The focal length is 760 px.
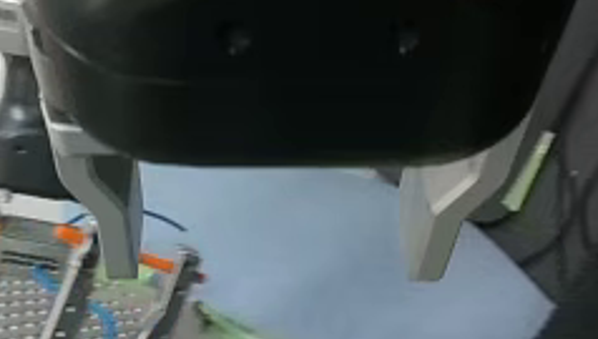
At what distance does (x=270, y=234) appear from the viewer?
3.094 feet

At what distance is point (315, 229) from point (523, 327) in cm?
28.0

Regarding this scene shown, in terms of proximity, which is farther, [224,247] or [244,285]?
[224,247]

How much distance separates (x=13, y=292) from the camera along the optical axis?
53.3cm

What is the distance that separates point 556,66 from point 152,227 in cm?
68.7

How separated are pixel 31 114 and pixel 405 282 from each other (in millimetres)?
669

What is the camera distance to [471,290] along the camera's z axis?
0.999 metres

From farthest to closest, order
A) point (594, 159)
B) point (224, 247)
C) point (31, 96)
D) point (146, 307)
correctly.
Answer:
point (594, 159), point (224, 247), point (146, 307), point (31, 96)

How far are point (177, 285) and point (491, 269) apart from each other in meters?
0.949

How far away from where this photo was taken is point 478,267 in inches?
42.45

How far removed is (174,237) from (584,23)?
0.700 meters

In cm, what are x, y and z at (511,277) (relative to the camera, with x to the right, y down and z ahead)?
(29.2, 15.1, 108.7)

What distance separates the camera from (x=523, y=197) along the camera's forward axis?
1179mm

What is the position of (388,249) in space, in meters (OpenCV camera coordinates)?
(0.117, 0.107, 1.022)

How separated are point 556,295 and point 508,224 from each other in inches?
6.28

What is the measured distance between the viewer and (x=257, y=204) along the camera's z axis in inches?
40.01

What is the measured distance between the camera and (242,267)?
2.764ft

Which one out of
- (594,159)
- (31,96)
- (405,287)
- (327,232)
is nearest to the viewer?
(31,96)

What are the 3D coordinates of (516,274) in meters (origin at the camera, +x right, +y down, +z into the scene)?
(0.301, 0.149, 1.099)

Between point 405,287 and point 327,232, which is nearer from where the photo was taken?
point 405,287

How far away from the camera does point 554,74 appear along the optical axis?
3.974 feet

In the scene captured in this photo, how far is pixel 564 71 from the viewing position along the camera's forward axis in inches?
47.04

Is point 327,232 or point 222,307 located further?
point 327,232
